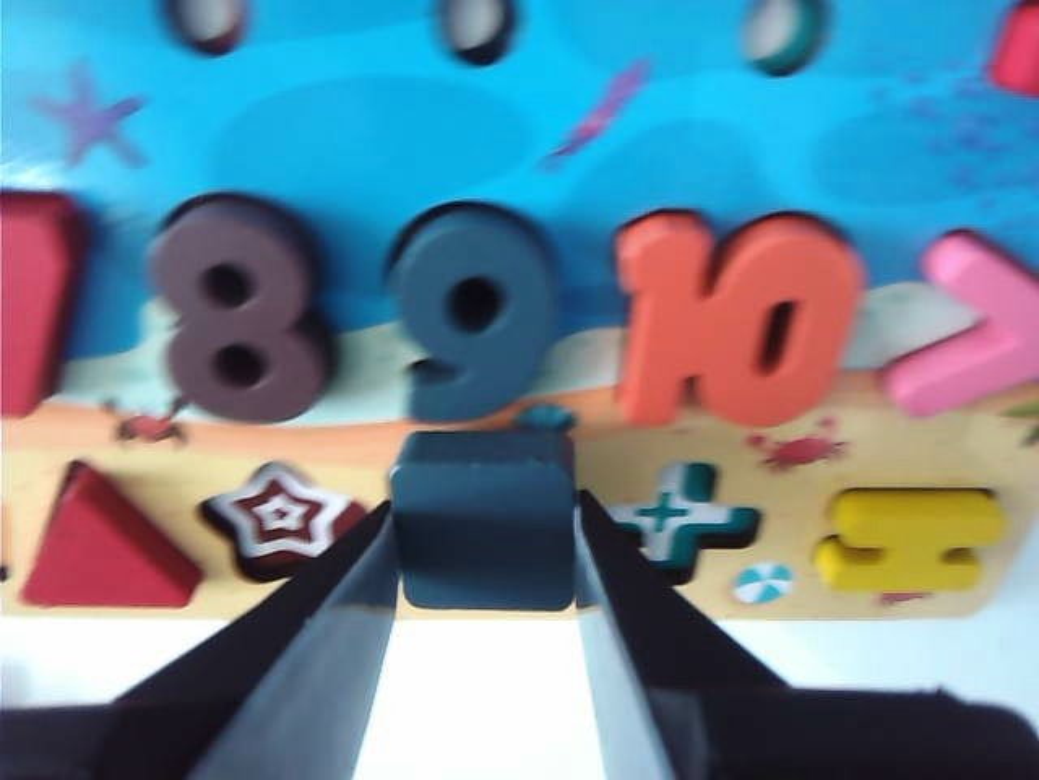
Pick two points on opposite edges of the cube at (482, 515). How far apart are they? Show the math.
Actual size ≈ 3.3 cm
Edge pixels: (482, 431), (482, 608)
Size in pixels = 608 − 431 = 177 px
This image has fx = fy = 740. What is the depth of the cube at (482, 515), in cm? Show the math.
Distance from the camera = focal length × actual size ÷ size in pixels = 740 × 3.3 ÷ 177 = 13.8 cm
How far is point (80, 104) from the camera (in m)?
0.109
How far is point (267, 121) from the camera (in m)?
0.111
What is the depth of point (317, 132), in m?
0.112
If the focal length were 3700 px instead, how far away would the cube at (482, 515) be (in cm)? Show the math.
Distance from the camera = focal length × actual size ÷ size in pixels = 3700 × 3.3 ÷ 177 = 69.0 cm
